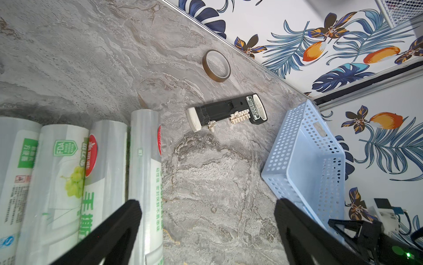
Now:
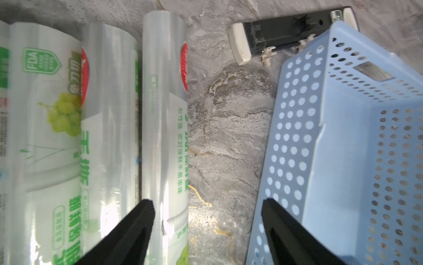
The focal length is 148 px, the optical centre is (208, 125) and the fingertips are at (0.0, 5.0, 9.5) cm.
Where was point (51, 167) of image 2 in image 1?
[63, 224]
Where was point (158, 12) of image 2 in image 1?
[143, 110]
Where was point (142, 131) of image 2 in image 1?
[129, 187]
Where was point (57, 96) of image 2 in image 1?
[72, 170]
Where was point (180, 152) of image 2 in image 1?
[157, 199]
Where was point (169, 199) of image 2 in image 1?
[149, 237]
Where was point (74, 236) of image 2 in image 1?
out of view
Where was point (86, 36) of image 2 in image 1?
[94, 126]
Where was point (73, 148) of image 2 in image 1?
[77, 207]
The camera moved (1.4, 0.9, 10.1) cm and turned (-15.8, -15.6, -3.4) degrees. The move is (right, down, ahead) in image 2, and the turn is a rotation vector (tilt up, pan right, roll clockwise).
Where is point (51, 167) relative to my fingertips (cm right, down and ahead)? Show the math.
Match in image 1: (63, 224)
Lens distortion: small
Without the rotation = (63, 224) rotated by (15.8, 15.6, 3.4) degrees = (134, 156)
Shift in x = 134 - 51 = 83 px
Pixels from centre = 134 - 208 = -74 px
Depth = (focal length * move right - pixels from centre * move ahead) / shift = (148 * 1.4 - (-74) * 10.1) / 83 = (207.2 - (-747.4)) / 83 = 954.6 / 83 = 11.5 cm
Right of the camera ~ -12.3 cm
Down from the camera ~ 3.1 cm
Offset = (right, down, depth) - fingertips = (-12.3, 3.1, 11.5) - (0.0, 5.0, 9.5) = (-12.3, -1.9, 2.0) cm
Would closing now pinch that exact spot? no
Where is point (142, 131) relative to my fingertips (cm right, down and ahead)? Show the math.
Match in image 1: (129, 187)
Lens distortion: small
Without the rotation = (129, 187) rotated by (15.8, 15.6, 3.4) degrees = (177, 136)
Shift in x = 177 - 142 = 35 px
Pixels from centre = 177 - 208 = -31 px
Depth = (focal length * move right - pixels from centre * move ahead) / shift = (148 * 1.4 - (-31) * 10.1) / 35 = (207.2 - (-313.1)) / 35 = 520.3 / 35 = 14.9 cm
Right of the camera = (x - centre x) * depth / focal length = (142 - 208) * 14.9 / 148 = -6.6 cm
Down from the camera = (y - centre y) * depth / focal length = (131 - 125) * 14.9 / 148 = 0.6 cm
Offset = (right, down, depth) - fingertips = (-6.6, 0.6, 14.9) - (0.0, 5.0, 9.5) = (-6.6, -4.4, 5.4) cm
Would closing now pinch that exact spot? no
